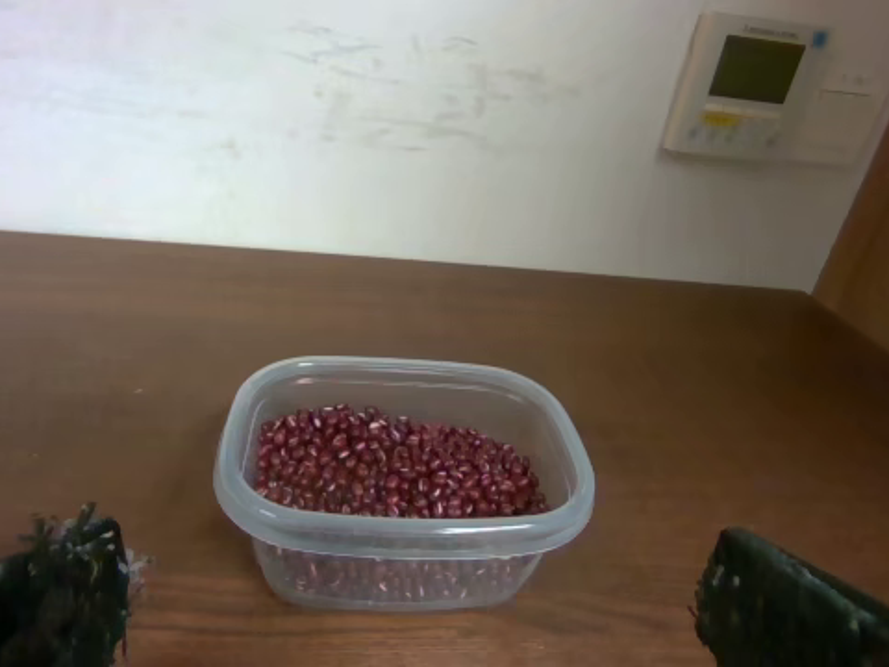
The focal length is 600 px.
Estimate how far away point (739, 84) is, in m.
0.56
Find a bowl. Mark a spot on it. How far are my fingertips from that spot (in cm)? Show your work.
Where the fingertips would meet: at (421, 553), depth ~ 9.5 cm
Bowl: at (376, 564), depth ~ 24.2 cm
Ahead = object depth - fingertip depth = 24.2 - 9.5 = 14.7 cm
Right of the fingertips ~ -1.8 cm
Down from the fingertips ~ 5.8 cm
Distance = sqrt(ahead**2 + right**2 + down**2) = sqrt(14.7**2 + (-1.8)**2 + 5.8**2) = 15.9 cm
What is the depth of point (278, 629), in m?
0.26
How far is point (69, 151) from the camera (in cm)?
54.2
